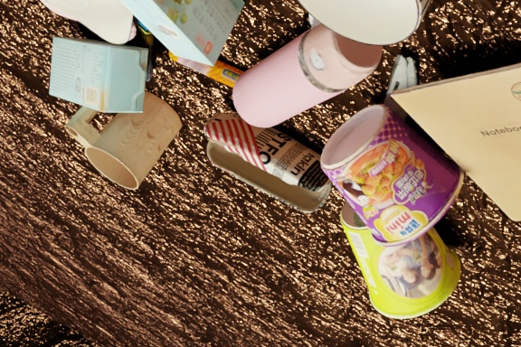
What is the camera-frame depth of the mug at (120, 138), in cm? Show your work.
Edge pixels: (157, 96), (101, 173)
Real span parallel to the image plane: about 12.5 cm
Apparent span = sqrt((157 - 101)^2 + (173 - 96)^2) = 95 px
Focal length: about 830 px
Distance from the camera = focal length * real span / apparent span = 830 * 12.5 / 95 = 109.2 cm
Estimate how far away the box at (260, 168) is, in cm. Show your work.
Edge pixels: (204, 126), (330, 192)
Real span parallel to the image plane: about 16.7 cm
Apparent span = sqrt((330 - 204)^2 + (192 - 126)^2) = 142 px
Distance from the camera = focal length * real span / apparent span = 830 * 16.7 / 142 = 97.6 cm
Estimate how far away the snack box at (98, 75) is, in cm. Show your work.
Edge pixels: (49, 75), (147, 75)
Real span parallel to the image plane: about 11.6 cm
Apparent span = 147 - 49 = 98 px
Distance from the camera = focal length * real span / apparent span = 830 * 11.6 / 98 = 98.2 cm
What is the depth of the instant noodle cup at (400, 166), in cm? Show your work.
Edge pixels: (340, 125), (437, 222)
Real span parallel to the image plane: about 12.9 cm
Apparent span = sqrt((437 - 340)^2 + (222 - 125)^2) = 137 px
Distance from the camera = focal length * real span / apparent span = 830 * 12.9 / 137 = 78.2 cm
